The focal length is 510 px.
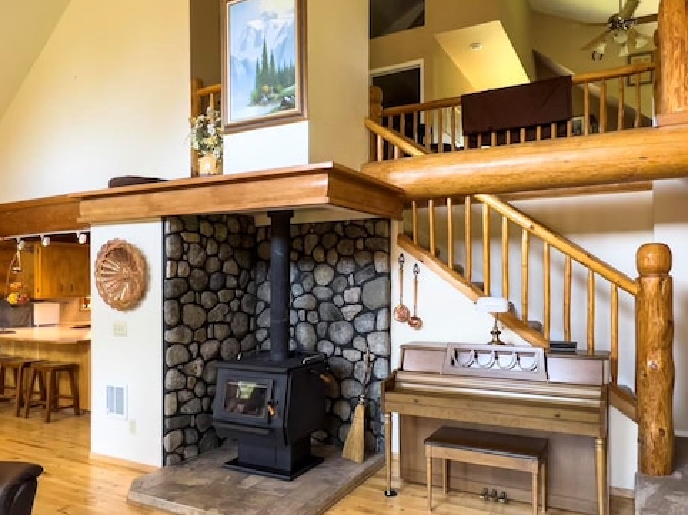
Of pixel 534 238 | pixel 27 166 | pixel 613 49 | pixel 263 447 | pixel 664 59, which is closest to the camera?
pixel 664 59

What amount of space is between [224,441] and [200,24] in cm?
401

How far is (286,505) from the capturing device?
3.35 meters

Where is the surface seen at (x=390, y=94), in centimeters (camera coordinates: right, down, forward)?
(67, -230, 712)

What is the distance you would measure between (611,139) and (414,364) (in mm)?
2065

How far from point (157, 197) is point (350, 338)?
1.96 m

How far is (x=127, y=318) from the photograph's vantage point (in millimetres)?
4430

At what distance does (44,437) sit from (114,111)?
3366 mm

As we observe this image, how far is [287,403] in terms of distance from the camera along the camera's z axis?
3711mm

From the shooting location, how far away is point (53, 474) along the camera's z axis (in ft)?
13.9

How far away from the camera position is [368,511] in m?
3.39

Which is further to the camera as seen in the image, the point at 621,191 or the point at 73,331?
the point at 73,331

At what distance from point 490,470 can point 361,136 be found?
275 centimetres

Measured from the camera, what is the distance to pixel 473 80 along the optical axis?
7956 mm

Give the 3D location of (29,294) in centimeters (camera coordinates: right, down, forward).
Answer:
(-422, 50, 715)

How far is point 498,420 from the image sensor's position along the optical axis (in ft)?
10.1

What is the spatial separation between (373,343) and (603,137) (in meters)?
2.39

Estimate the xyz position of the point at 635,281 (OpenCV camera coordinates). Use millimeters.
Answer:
(1931, 160, 3205)

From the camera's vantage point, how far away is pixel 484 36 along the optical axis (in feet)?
21.2

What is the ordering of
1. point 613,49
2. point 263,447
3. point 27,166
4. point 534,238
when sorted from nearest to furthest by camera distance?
point 263,447 < point 534,238 < point 27,166 < point 613,49

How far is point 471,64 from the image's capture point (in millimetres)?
7404

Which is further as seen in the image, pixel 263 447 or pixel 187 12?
pixel 187 12

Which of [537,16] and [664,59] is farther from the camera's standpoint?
[537,16]
